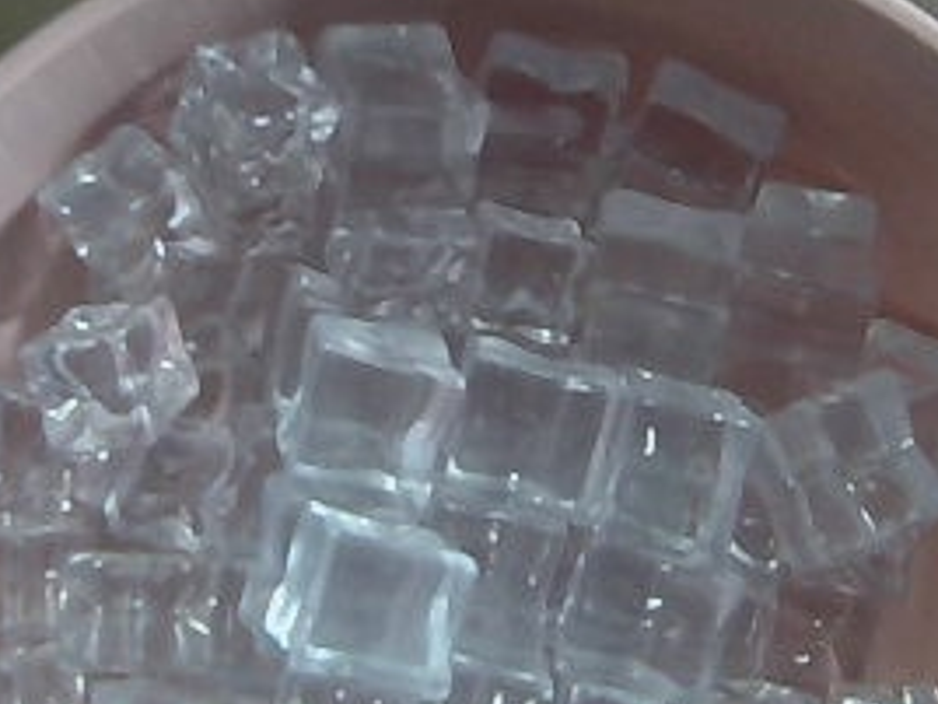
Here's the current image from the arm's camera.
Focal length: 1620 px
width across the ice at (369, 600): 3 cm
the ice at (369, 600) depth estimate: 25 cm
